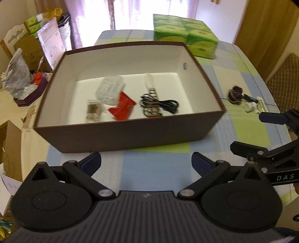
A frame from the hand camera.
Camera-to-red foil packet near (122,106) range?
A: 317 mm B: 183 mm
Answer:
A
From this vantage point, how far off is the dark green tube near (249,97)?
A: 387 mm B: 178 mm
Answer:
A
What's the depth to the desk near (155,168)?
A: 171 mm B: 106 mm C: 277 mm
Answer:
C
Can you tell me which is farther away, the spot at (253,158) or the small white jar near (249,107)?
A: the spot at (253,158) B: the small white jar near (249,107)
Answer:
B
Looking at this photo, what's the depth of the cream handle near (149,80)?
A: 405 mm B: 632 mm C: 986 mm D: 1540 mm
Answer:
A
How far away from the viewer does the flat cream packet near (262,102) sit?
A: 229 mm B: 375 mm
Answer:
B
